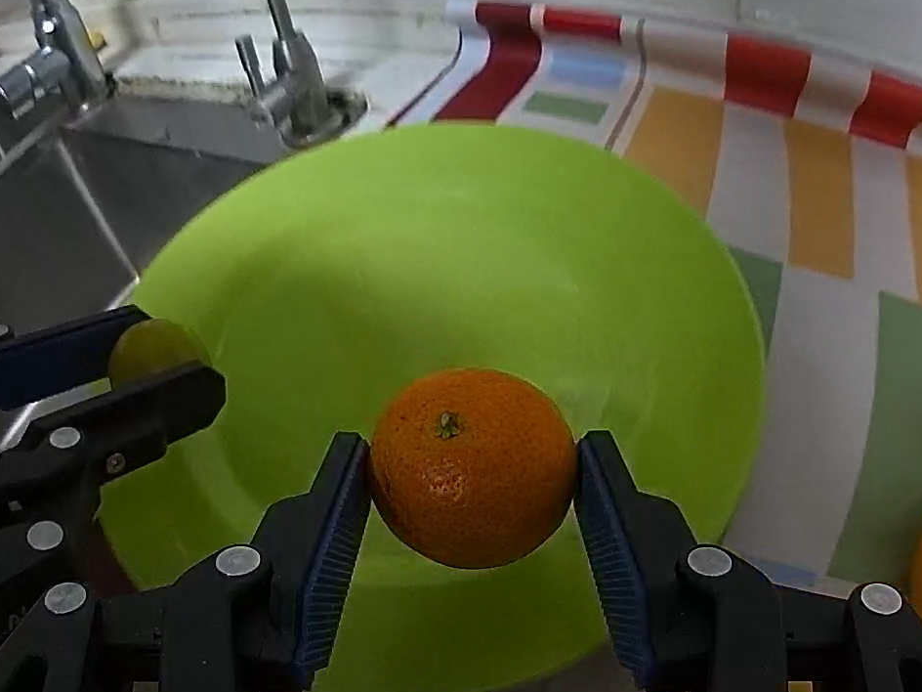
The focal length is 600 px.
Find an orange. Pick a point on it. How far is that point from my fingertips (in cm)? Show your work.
Where the fingertips would meet: at (476, 450), depth ≈ 12.9 cm
Orange: at (473, 468), depth ≈ 10.3 cm
Ahead = object depth − fingertip depth = 10.3 − 12.9 = -2.6 cm
Right of the fingertips ≈ -0.1 cm
Down from the fingertips ≈ -0.4 cm
Straight-line distance = √(ahead² + right² + down²) = √((-2.6)² + (-0.1)² + (-0.4)²) = 2.6 cm
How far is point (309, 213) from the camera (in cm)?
23.9
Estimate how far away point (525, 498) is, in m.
0.103
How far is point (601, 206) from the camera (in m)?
0.219
